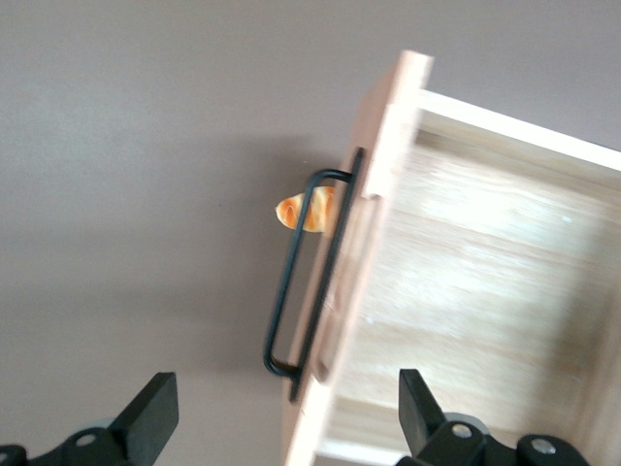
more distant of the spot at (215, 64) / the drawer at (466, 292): The spot at (215, 64)
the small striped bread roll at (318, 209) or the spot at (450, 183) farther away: The small striped bread roll at (318, 209)
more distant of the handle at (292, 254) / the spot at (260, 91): The spot at (260, 91)
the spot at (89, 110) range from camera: 50.0 cm
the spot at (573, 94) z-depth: 54.9 cm
